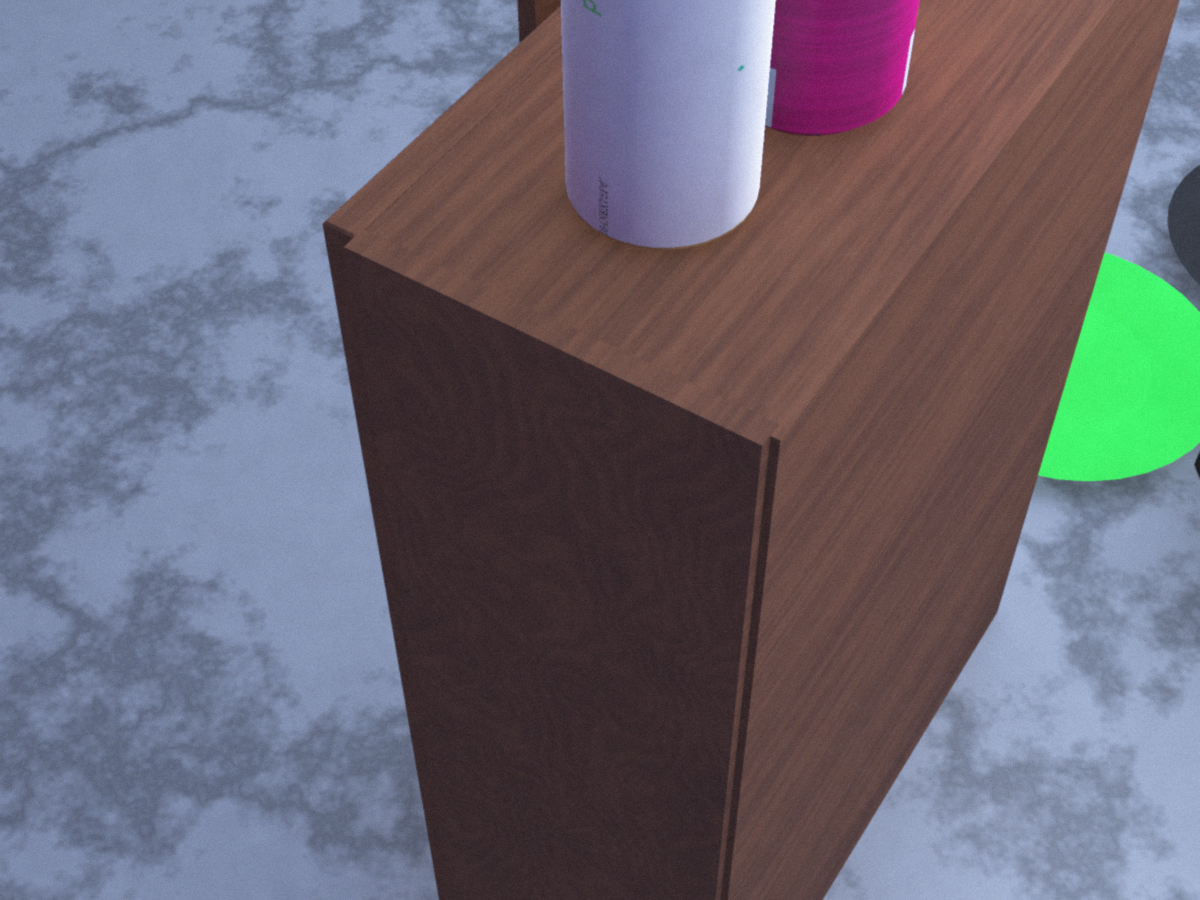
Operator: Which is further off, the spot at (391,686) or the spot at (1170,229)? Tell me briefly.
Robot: That would be the spot at (1170,229).
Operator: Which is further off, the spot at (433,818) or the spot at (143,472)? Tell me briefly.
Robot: That would be the spot at (143,472).
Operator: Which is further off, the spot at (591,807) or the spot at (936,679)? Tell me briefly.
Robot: That would be the spot at (936,679).
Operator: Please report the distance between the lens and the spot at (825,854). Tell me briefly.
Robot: 37.7 inches from the camera.
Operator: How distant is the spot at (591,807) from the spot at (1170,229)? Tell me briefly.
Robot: I'd say 32.2 inches.
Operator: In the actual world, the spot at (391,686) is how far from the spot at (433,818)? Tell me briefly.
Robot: 8.7 inches or so.
